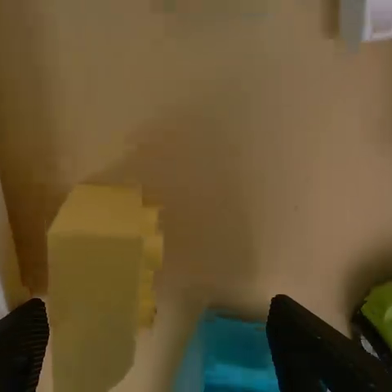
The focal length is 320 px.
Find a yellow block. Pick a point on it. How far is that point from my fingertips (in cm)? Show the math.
Where the fingertips would meet: at (158, 314), depth ≈ 9.5 cm
Yellow block: at (95, 286), depth ≈ 7.2 cm
Forward = object depth - fingertip depth = 7.2 - 9.5 = -2.3 cm
Right of the fingertips ≈ -1.4 cm
Down from the fingertips ≈ -1.5 cm
Total distance = sqrt(forward^2 + right^2 + down^2) = sqrt((-2.3)^2 + (-1.4)^2 + (-1.5)^2) = 3.1 cm
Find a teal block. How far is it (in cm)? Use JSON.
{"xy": [237, 356], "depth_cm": 9.9}
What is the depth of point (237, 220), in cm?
10.1
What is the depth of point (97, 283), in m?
0.071
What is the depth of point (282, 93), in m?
0.089
